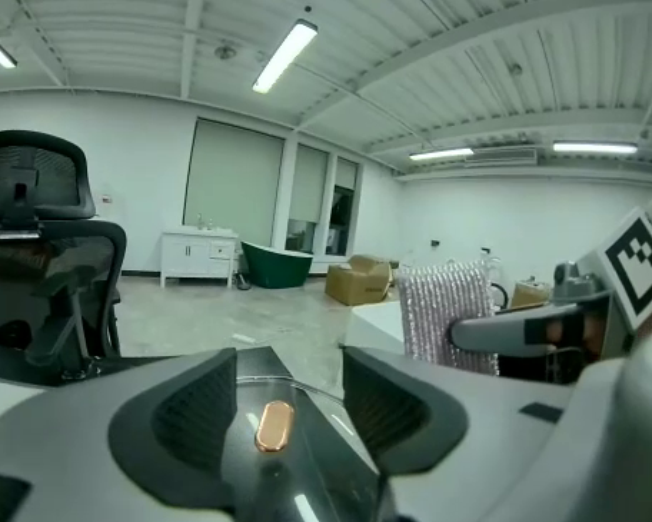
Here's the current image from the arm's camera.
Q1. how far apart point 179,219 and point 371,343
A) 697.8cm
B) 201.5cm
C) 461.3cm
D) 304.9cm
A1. D) 304.9cm

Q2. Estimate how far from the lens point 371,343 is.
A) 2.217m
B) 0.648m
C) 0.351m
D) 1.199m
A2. D) 1.199m

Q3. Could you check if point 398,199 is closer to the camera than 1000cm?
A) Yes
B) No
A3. A) Yes

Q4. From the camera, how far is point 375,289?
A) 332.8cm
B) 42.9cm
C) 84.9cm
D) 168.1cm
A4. A) 332.8cm

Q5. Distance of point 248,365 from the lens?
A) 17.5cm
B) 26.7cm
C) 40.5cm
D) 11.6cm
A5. C) 40.5cm

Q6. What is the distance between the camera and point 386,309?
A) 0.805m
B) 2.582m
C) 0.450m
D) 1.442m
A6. D) 1.442m

